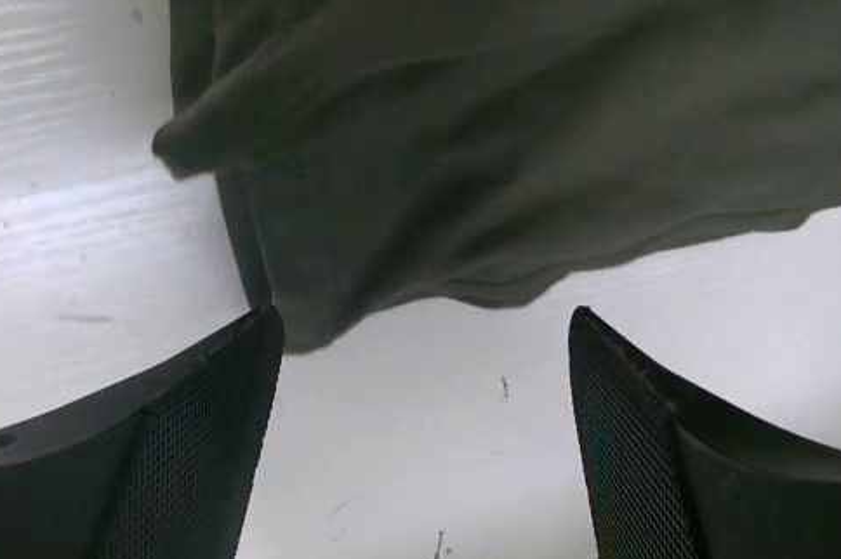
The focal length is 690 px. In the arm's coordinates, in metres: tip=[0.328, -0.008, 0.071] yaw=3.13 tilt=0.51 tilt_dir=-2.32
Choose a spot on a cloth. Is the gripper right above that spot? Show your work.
Cloth: at (489, 58)
Where the gripper would land: (359, 208)
Error right in the image ≈ 0.037 m
Error up in the image ≈ 0.041 m
Image right, in the arm's axes = (cos(yaw), sin(yaw)) = (cos(3.13), sin(3.13)) = (-1.000, 0.012)
Image up, in the arm's axes = (-sin(yaw), cos(yaw)) = (-0.012, -1.000)
Move = error right · image right + error up · image up = 0.037 · (-1.000, 0.012) + 0.041 · (-0.012, -1.000) = (-0.037, -0.041) m
Goal = tip + move = (0.328, -0.008) + (-0.037, -0.041) = (0.291, -0.049) m
Length of the move = √((-0.037)² + (-0.041)²) = 0.055 m
Lined up (within 0.02 m)? 0.055 ≥ 0.02, so no
